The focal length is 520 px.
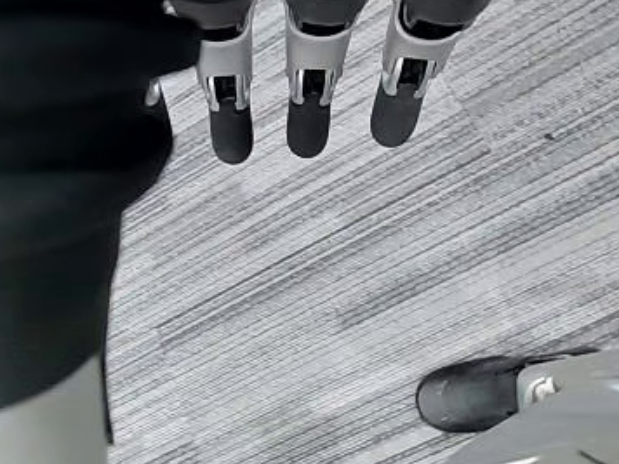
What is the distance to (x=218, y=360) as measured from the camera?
0.645 meters

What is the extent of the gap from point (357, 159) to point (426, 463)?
1.104ft

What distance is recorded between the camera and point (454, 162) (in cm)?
59.7

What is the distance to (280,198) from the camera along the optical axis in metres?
0.649

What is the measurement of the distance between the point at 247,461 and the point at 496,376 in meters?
0.294

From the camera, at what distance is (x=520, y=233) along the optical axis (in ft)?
1.879

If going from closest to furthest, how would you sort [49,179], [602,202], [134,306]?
[49,179] < [602,202] < [134,306]

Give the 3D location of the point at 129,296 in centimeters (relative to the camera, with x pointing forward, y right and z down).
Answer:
(69.0, -23.8, 8.5)

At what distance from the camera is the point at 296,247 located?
2.083 ft

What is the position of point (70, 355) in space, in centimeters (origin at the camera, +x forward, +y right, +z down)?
(6.3, -2.9, 1.5)

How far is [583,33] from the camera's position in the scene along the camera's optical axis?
57.9 cm

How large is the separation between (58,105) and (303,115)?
146 mm

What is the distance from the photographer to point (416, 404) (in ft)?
1.910

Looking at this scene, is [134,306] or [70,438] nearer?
[70,438]

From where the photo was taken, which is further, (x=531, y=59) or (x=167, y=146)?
(x=531, y=59)

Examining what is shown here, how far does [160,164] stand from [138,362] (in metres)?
0.664

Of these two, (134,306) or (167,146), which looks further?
(134,306)

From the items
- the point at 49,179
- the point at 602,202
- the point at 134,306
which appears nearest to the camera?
the point at 49,179

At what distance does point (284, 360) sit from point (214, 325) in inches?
3.84

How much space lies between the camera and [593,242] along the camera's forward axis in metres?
0.556

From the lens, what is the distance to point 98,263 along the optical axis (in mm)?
62

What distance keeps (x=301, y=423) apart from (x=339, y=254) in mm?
195

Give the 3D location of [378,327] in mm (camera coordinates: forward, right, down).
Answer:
(601, 76, 105)
